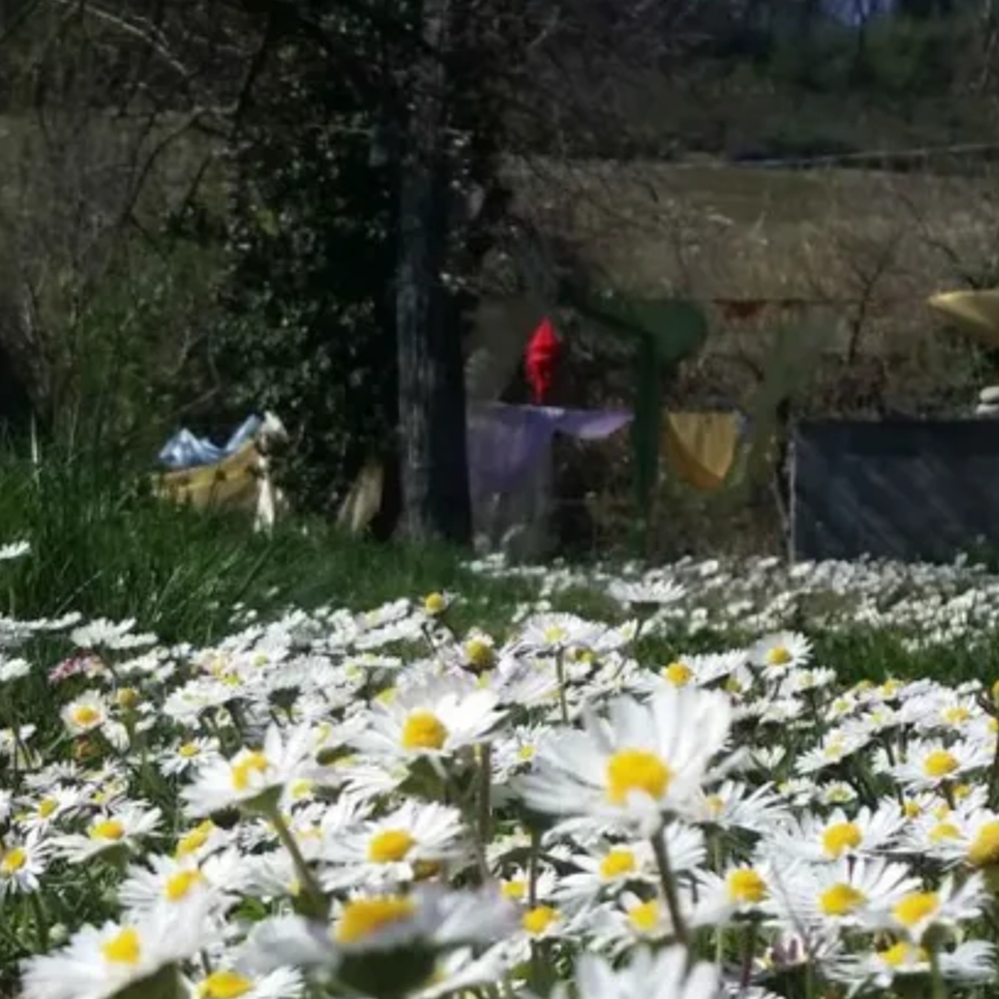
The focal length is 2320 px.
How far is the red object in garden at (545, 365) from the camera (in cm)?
368.4
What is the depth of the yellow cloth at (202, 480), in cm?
286.3
